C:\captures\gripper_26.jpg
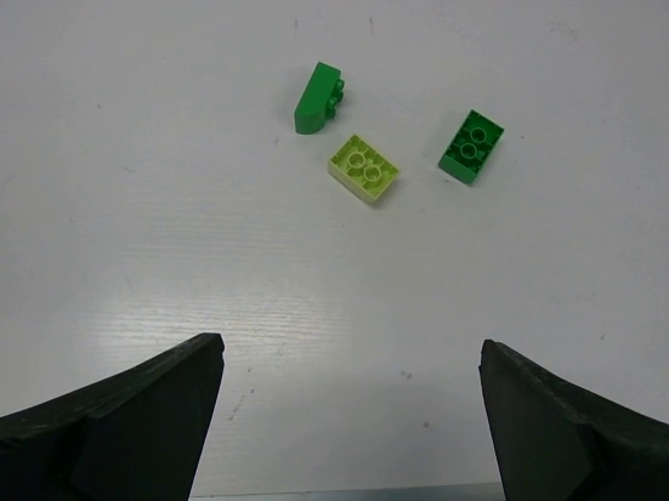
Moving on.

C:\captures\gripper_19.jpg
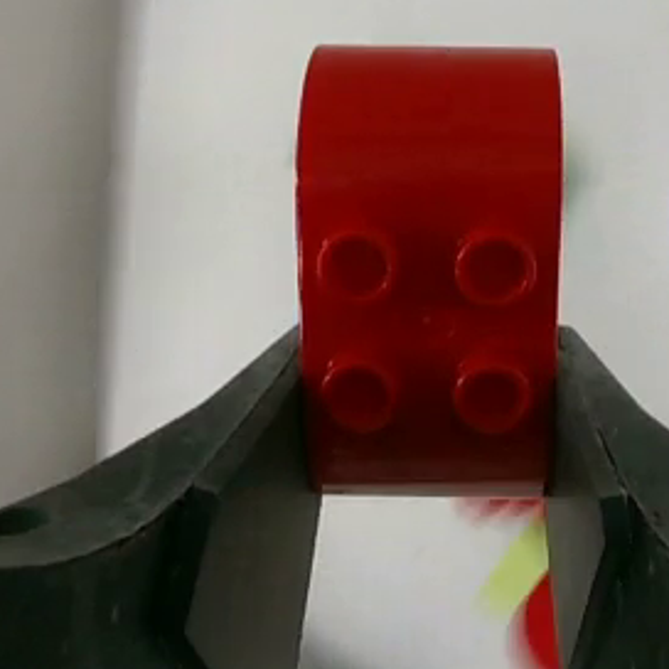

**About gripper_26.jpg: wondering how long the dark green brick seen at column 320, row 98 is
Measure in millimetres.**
54 mm

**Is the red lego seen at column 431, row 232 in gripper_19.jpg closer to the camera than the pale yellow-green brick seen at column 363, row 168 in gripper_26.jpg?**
Yes

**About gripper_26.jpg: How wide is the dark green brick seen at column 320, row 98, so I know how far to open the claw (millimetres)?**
26 mm

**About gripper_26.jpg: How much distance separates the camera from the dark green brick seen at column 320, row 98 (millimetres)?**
356 mm

